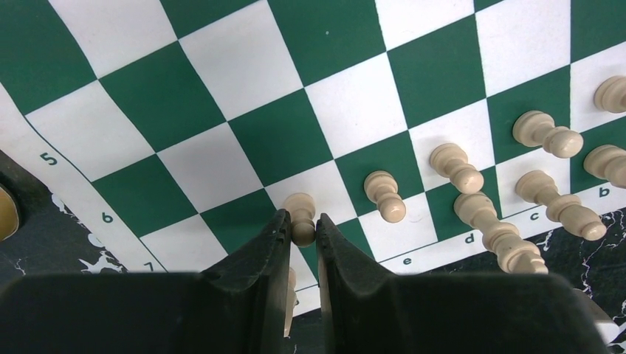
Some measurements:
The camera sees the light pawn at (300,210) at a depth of 155 mm.
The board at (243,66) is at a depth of 129 mm.
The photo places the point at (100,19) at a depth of 118 mm.
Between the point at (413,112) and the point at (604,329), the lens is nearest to the point at (413,112).
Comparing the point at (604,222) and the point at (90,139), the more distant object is the point at (604,222).
